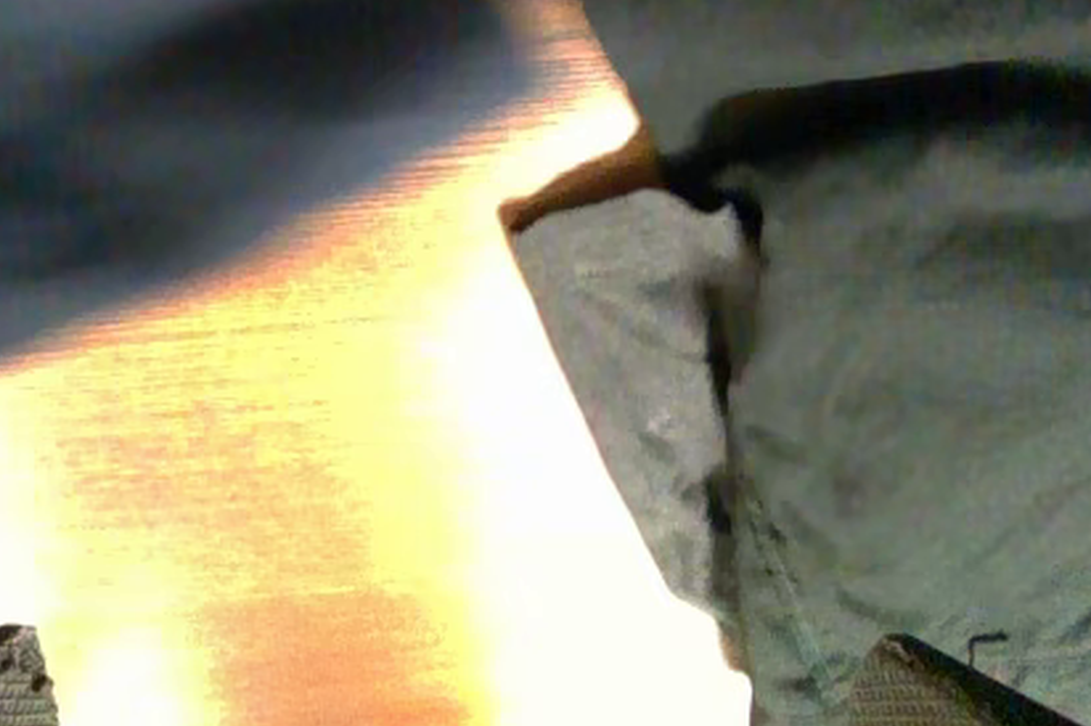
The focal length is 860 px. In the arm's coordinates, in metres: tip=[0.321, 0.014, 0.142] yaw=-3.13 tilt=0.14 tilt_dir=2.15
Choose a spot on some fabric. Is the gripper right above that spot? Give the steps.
Fabric: at (1007, 446)
Where the gripper would land: (408, 190)
Offset right in the picture ≈ 0.164 m
Offset up in the picture ≈ -0.066 m
Picture right, in the arm's axes = (cos(yaw), sin(yaw)) = (cos(-3.13), sin(-3.13)) = (-1.000, -0.012)
Picture up, in the arm's axes = (-sin(yaw), cos(yaw)) = (0.012, -1.000)
Move = offset right · picture right + offset up · picture up = 0.164 · (-1.000, -0.012) + (-0.066) · (0.012, -1.000) = (-0.165, 0.064) m
New position = tip + move = (0.321, 0.014) + (-0.165, 0.064) = (0.156, 0.078) m
Length of the move = √((-0.165)² + 0.064²) = 0.177 m
Lined up (within 0.02 m)? 0.177 ≥ 0.02, so no
